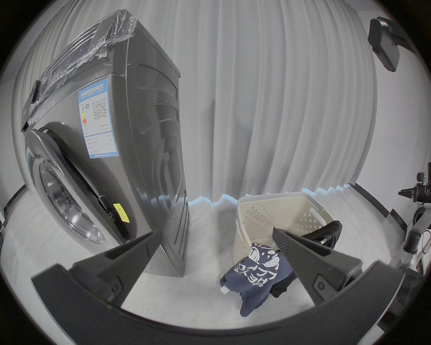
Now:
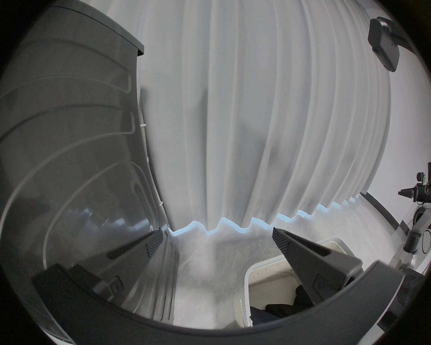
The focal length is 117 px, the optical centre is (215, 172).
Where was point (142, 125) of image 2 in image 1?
[180, 119]
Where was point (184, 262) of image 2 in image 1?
[194, 224]
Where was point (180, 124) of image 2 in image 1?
[196, 121]
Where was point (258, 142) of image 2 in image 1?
[247, 133]
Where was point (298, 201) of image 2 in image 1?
[284, 182]
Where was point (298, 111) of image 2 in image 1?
[276, 112]
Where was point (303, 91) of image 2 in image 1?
[279, 97]
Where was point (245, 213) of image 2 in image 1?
[240, 189]
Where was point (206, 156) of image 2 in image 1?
[213, 141]
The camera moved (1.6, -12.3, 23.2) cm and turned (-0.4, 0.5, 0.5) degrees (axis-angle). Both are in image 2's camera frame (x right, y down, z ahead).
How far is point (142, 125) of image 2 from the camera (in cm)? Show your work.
Match in image 1: (180, 119)
Lens distortion: too large to triangulate
Estimated depth ≈ 24.3 cm
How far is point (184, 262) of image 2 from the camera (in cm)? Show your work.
Match in image 1: (194, 224)
Lens distortion: too large to triangulate
Estimated depth ≈ 50.5 cm
